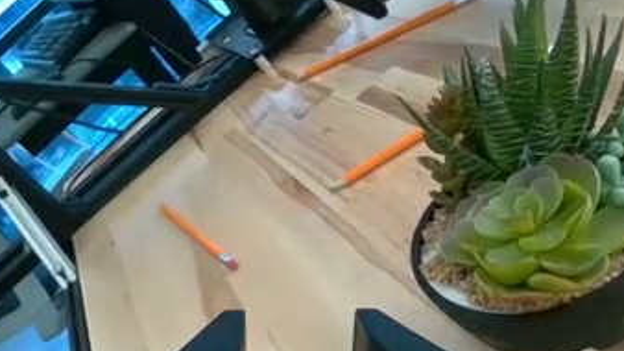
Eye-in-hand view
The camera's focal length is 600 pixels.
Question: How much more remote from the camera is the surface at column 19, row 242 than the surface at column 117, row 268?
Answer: about 6 in

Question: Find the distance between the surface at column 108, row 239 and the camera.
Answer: about 25 in

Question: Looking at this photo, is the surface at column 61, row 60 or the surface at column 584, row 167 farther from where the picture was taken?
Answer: the surface at column 61, row 60

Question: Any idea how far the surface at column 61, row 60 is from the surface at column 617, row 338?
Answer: about 44 in

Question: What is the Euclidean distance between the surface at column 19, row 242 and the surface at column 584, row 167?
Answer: about 27 in

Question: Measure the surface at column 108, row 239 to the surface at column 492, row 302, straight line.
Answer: about 20 in

